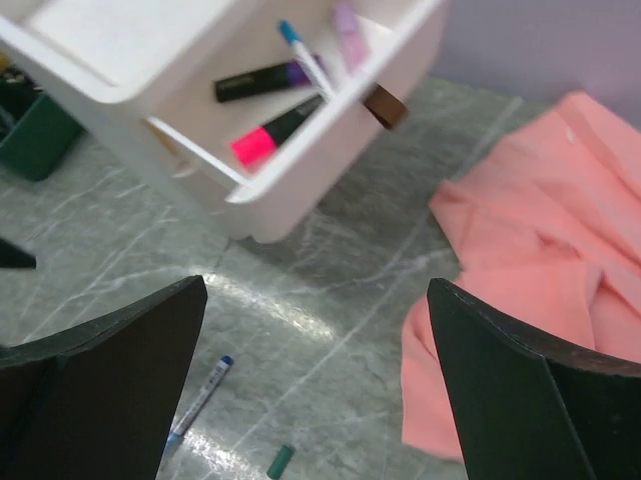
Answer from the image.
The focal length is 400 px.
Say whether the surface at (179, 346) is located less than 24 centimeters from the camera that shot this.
Yes.

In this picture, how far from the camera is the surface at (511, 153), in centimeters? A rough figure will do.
The surface at (511, 153) sits about 48 centimeters away.

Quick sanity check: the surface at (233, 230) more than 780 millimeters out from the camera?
No.

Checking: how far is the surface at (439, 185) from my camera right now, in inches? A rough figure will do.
Close to 19 inches.

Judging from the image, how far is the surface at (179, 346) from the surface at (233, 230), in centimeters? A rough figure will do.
Roughly 38 centimeters in a straight line.

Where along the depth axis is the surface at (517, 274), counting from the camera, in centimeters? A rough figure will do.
The surface at (517, 274) sits about 40 centimeters away.

